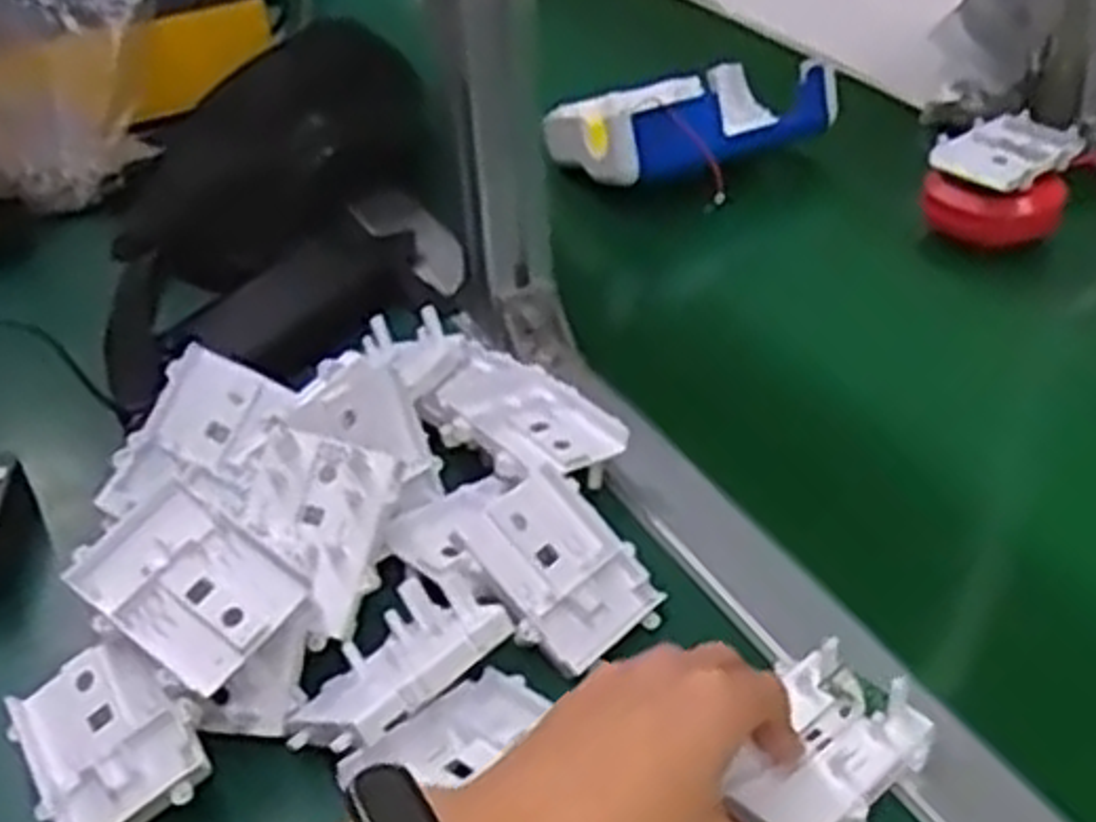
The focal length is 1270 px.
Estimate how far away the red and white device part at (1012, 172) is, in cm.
83.9
